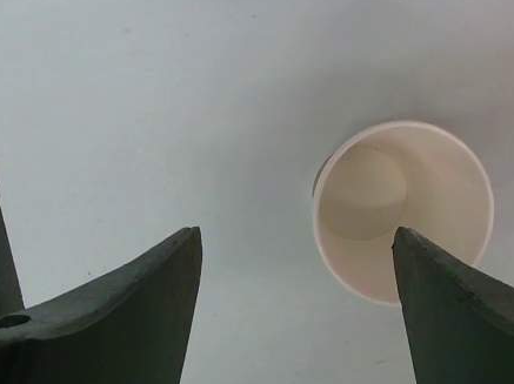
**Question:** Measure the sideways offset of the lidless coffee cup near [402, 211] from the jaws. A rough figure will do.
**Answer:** Right: 3 inches.

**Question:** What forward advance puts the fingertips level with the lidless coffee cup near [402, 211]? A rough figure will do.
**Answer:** 4 inches.

